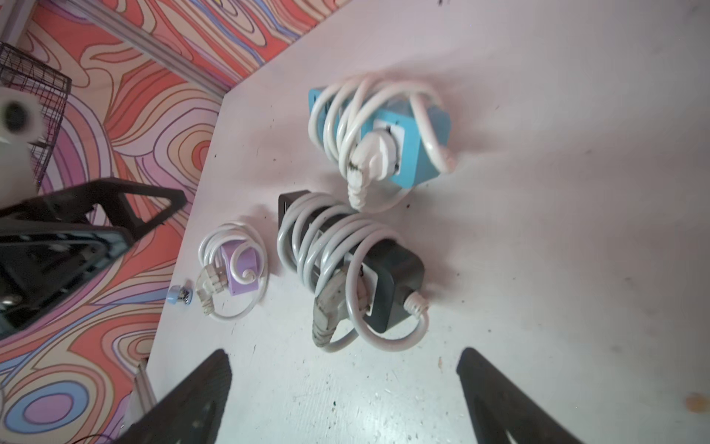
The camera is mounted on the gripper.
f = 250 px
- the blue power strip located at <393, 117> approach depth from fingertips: 13 centimetres
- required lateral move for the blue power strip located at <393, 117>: right
